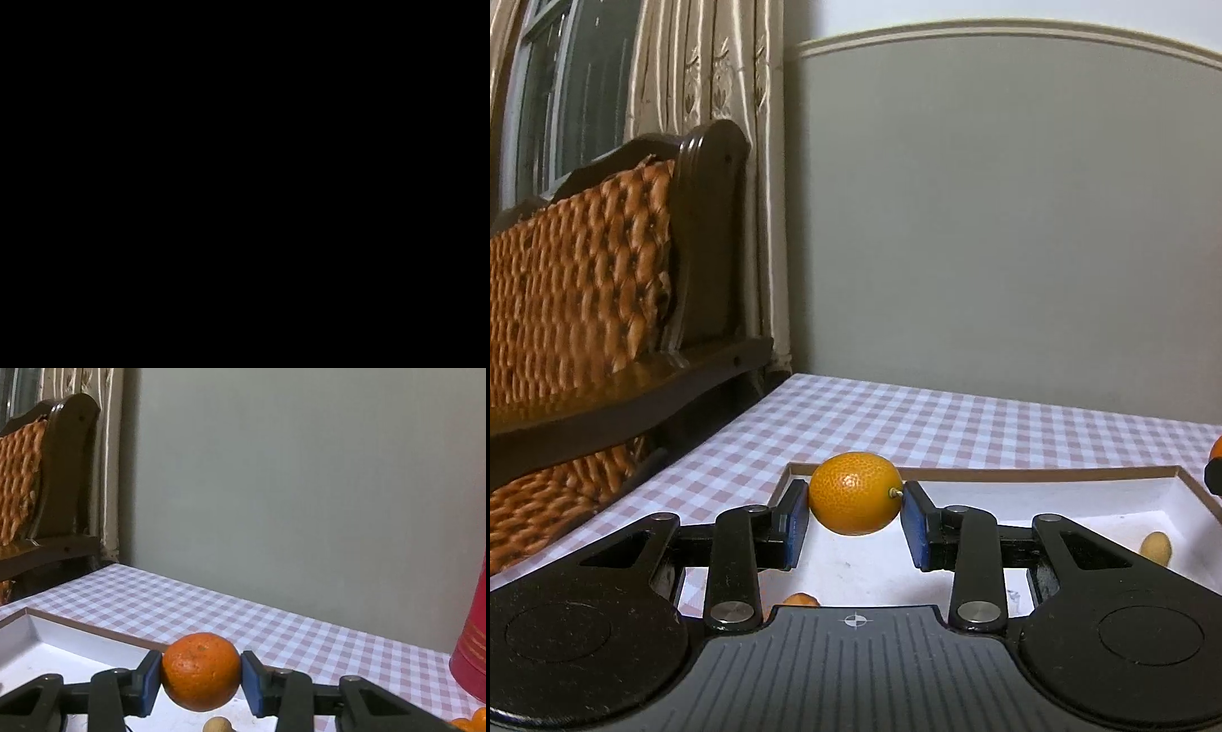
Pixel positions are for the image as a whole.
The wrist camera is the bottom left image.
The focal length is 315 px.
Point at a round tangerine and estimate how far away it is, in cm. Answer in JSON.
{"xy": [201, 677], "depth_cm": 12.0}
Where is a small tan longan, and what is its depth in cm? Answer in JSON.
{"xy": [218, 730], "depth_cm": 22.7}
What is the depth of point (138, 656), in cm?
31.6
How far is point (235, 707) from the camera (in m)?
0.280
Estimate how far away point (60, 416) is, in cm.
55.2
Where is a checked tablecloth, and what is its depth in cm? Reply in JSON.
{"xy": [293, 630], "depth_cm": 44.4}
